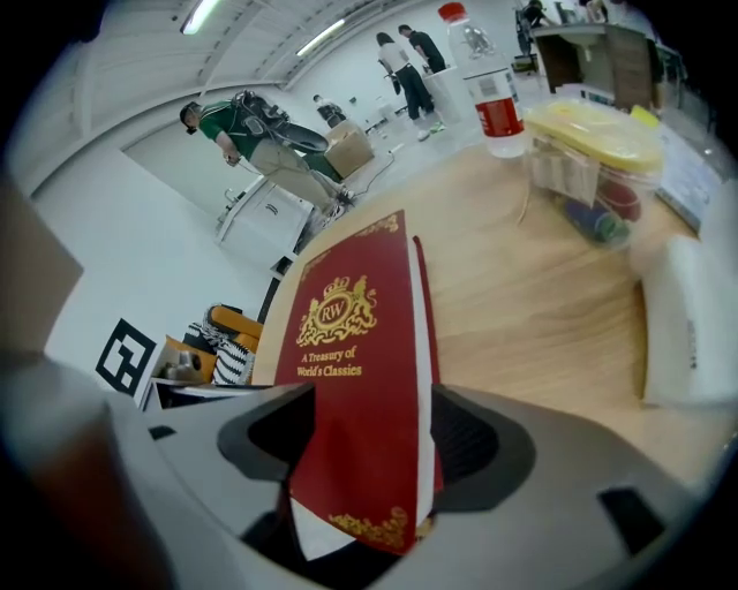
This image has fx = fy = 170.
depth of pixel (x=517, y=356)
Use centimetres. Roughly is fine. 10 centimetres
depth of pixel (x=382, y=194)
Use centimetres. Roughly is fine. 33 centimetres
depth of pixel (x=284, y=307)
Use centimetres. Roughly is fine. 36 centimetres
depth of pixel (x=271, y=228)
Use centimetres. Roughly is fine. 138 centimetres
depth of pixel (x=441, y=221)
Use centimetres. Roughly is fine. 20 centimetres
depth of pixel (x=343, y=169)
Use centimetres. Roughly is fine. 218 centimetres
